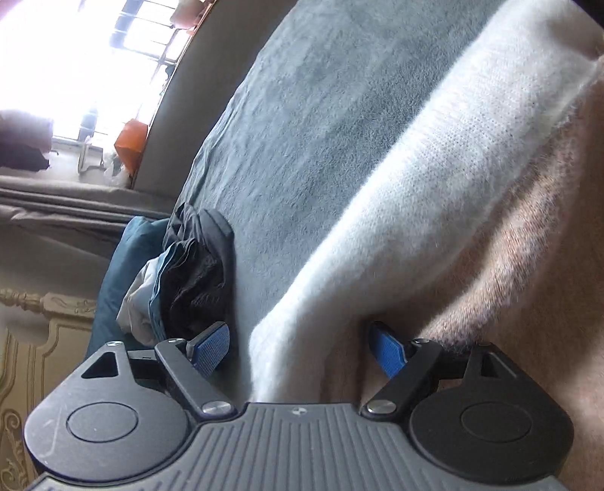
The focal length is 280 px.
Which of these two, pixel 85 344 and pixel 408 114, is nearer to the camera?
pixel 408 114

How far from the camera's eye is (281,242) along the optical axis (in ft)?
0.89

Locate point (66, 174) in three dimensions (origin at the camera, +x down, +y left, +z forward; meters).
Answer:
(-0.532, 1.483, 1.276)

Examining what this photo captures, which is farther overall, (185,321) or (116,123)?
(116,123)

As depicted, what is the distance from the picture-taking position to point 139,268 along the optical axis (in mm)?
584

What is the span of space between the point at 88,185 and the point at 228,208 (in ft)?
3.97

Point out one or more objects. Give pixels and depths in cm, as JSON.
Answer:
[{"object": "grey-blue bed", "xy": [302, 125], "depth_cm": 27.9}]

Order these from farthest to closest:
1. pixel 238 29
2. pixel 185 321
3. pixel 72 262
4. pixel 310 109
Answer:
pixel 72 262 > pixel 238 29 > pixel 185 321 > pixel 310 109

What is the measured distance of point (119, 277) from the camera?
0.57 metres

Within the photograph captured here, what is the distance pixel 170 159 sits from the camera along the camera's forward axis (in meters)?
1.20

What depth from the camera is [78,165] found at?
4.560 ft

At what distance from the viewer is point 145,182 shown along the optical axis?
1.25 metres

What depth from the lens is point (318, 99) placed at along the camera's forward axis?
26.3cm

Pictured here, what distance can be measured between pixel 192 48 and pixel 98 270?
112.8 centimetres

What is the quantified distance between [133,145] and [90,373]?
1435 mm

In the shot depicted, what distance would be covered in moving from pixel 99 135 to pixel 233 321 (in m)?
2.04

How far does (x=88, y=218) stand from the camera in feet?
3.43

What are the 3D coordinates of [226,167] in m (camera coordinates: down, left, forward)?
(-0.151, 0.122, 0.443)
